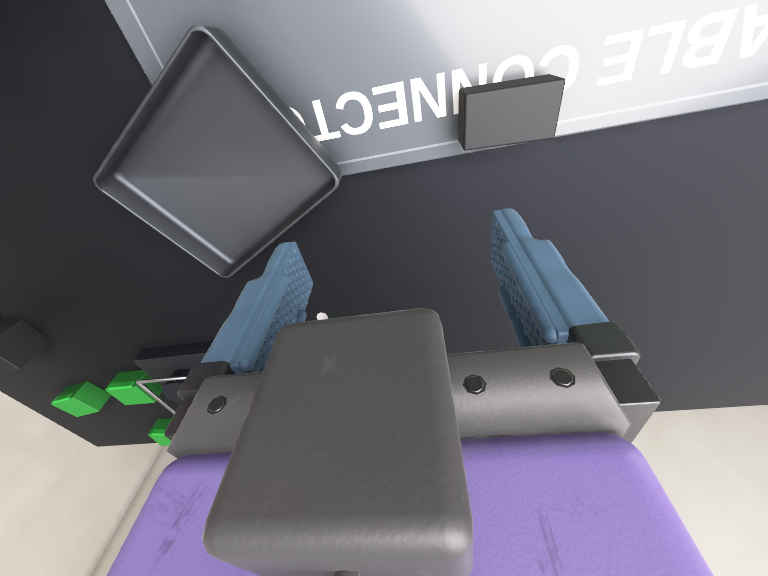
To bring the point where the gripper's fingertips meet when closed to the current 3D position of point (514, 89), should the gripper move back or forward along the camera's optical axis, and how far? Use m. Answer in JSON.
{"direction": "forward", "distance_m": 0.064}

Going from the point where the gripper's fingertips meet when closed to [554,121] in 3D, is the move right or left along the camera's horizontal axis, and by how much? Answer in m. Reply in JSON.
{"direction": "right", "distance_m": 0.123}

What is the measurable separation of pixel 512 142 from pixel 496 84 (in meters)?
0.044

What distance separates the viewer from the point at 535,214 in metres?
0.329

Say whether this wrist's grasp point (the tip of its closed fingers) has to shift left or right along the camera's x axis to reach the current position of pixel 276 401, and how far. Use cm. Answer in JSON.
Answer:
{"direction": "left", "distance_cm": 2.1}

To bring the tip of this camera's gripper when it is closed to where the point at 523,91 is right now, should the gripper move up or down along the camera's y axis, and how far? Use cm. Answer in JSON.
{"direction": "up", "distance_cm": 12.1}

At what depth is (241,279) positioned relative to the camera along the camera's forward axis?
0.397 m

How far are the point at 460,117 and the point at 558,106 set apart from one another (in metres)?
0.070

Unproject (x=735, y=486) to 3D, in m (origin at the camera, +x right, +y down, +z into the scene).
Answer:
(1.571, 0.887, 1.383)

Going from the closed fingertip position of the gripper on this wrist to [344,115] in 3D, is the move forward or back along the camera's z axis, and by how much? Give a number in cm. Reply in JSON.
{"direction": "forward", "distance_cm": 10.4}

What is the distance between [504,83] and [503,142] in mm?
41

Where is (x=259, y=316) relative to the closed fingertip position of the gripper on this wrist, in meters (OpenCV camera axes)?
(-0.051, 0.030, -0.043)

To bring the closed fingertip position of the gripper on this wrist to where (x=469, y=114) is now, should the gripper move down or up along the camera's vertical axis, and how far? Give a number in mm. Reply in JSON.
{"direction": "up", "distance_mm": 111}

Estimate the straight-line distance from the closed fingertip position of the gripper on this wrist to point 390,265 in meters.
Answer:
0.219

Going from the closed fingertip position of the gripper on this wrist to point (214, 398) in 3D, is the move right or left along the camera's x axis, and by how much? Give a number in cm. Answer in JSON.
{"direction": "left", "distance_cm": 4.7}

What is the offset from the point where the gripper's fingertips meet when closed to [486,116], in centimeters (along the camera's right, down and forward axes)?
(7.2, -10.9, 7.5)

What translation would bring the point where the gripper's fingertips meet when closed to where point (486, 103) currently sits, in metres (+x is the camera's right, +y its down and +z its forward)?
(0.070, -0.116, 0.070)

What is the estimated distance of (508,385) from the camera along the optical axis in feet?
0.213

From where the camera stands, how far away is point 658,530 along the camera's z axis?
0.044 metres

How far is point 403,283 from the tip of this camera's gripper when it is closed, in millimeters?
238
